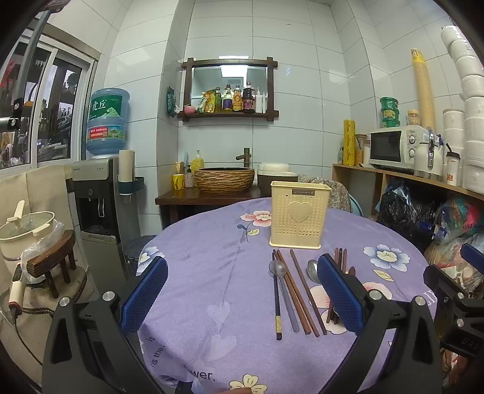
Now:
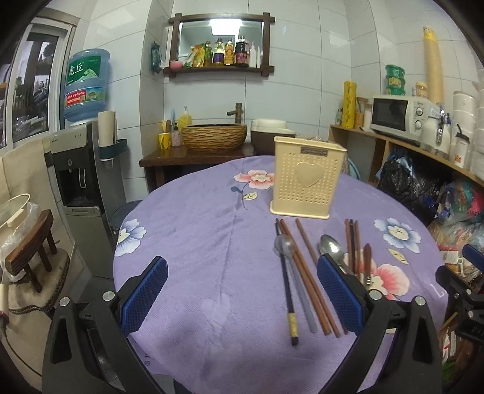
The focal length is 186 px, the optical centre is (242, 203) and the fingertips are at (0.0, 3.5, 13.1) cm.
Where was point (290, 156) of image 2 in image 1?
[284, 197]
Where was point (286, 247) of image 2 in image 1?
[279, 270]
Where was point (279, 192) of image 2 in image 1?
[275, 228]
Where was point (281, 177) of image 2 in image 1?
[277, 215]
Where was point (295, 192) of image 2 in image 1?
[289, 227]
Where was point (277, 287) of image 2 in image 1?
[268, 299]
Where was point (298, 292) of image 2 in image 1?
[285, 302]
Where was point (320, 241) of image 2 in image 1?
[308, 265]
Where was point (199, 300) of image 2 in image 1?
[205, 305]
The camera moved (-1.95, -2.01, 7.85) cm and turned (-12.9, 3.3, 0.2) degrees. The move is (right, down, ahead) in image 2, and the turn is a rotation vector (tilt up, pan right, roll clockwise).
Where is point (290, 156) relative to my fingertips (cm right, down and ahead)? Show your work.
Same point in image 1: (284, 197)
Lens distortion: too large to triangulate
Depth ≈ 32.8 cm
Right of the camera ≈ 9.0 cm
Down from the camera ≈ -8.6 cm
Offset = (right, down, depth) − fingertips = (9.0, -8.6, 32.8) − (0.0, 3.5, 13.1) = (9.0, -12.1, 19.7) cm
Between the fingers? no
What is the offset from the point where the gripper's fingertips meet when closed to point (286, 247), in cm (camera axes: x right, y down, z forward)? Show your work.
Same point in image 1: (279, 270)
Lens distortion: too large to triangulate
Depth ≈ 26.9 cm
Right of the camera ≈ 6.7 cm
Down from the camera ≈ 6.7 cm
Offset = (right, down, depth) − fingertips = (6.7, 6.7, 26.9) − (0.0, 3.5, 13.1) = (6.7, 3.2, 13.8) cm
Between the fingers? no
